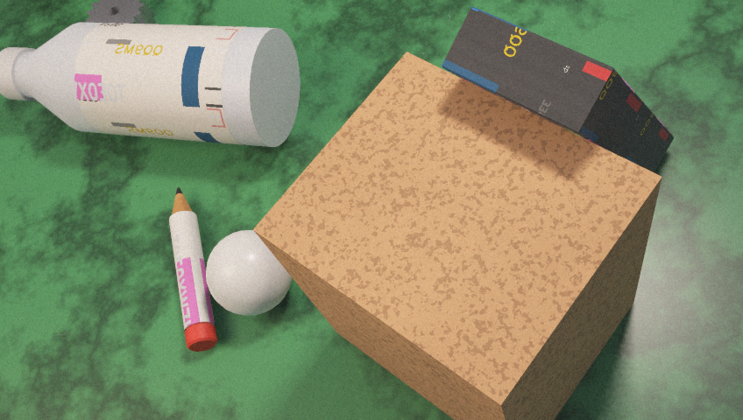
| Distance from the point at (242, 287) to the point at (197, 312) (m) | 0.037 |
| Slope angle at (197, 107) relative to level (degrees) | 57 |
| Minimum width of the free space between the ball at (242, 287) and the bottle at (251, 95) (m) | 0.049 |
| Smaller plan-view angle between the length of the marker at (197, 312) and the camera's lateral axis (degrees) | 75 |
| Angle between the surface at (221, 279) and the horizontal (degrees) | 36 |
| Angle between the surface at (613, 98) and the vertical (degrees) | 0 |
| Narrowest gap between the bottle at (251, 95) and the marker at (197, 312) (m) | 0.025 |
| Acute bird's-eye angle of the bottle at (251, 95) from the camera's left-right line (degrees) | 13 |
